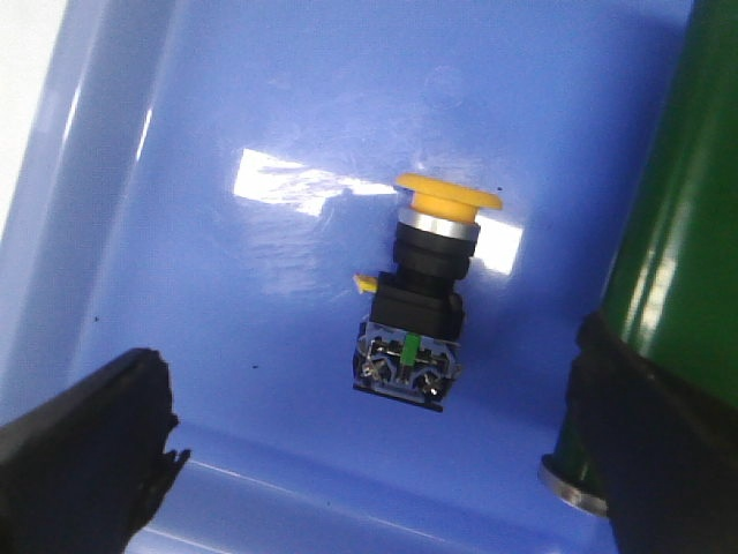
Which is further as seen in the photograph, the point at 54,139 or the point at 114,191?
the point at 114,191

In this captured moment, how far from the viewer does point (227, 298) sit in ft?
0.733

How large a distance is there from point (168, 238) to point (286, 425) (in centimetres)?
8.7

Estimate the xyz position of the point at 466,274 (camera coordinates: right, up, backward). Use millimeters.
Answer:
(34, -8, -201)

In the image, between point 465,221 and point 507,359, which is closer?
point 465,221

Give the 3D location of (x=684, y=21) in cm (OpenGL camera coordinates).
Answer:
(11.8, 8.6, -21.3)

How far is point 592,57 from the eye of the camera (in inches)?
8.50

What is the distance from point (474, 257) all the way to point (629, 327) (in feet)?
0.236

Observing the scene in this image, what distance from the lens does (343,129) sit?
0.221 meters

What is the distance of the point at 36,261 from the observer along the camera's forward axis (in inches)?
7.82

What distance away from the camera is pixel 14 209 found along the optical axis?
7.75 inches

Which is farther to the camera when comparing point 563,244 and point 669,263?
point 563,244

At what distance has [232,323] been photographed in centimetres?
22.4

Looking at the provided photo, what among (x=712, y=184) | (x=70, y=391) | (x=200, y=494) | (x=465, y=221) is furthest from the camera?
(x=200, y=494)

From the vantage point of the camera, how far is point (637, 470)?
0.277 feet

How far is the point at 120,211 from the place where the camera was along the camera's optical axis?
8.73 inches

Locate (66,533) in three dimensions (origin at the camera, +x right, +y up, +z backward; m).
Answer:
(-0.038, -0.035, -0.070)

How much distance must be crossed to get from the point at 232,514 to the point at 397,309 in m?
0.101

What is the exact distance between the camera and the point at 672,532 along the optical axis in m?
0.075

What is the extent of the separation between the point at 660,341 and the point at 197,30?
7.61 inches

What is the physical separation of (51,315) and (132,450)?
5.84 inches

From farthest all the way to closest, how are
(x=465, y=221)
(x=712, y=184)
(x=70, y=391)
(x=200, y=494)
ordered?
1. (x=200, y=494)
2. (x=465, y=221)
3. (x=712, y=184)
4. (x=70, y=391)

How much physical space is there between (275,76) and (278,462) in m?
0.152
